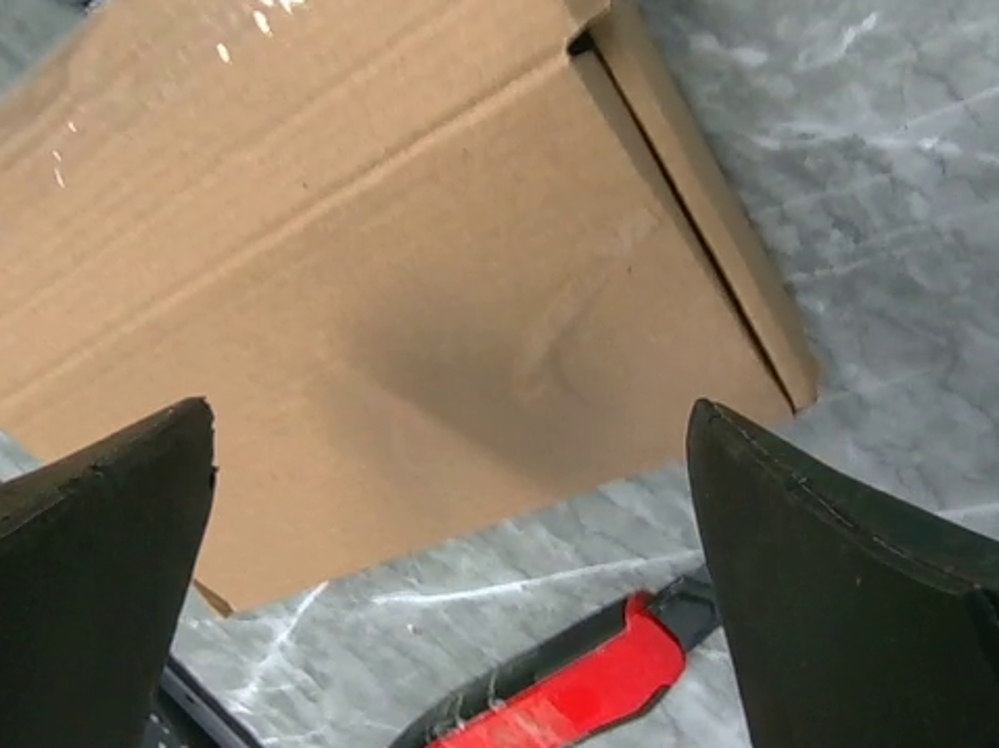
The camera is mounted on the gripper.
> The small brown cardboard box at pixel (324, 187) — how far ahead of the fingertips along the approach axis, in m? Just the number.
0.037
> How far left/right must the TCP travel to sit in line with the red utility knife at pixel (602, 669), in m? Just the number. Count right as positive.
+0.044
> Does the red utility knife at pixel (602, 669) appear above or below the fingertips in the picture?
below
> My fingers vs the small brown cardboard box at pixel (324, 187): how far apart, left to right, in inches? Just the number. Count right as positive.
-0.9
